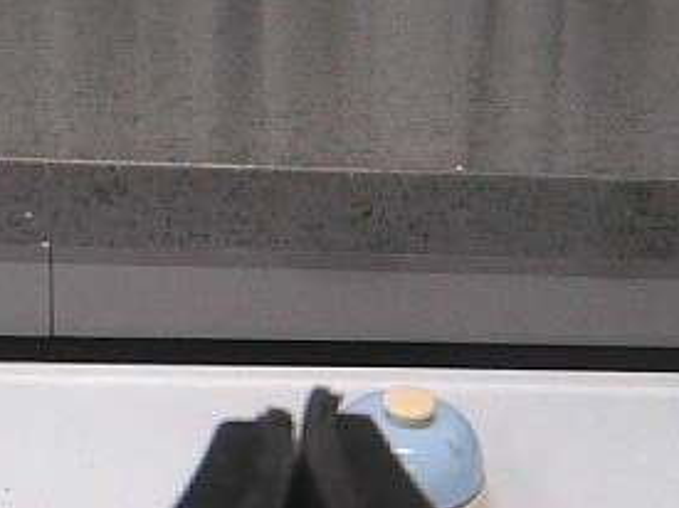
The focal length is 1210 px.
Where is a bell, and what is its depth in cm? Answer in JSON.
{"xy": [428, 457], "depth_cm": 42.7}
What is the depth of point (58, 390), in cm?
51.5
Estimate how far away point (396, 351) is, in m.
0.559
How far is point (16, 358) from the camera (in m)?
0.547
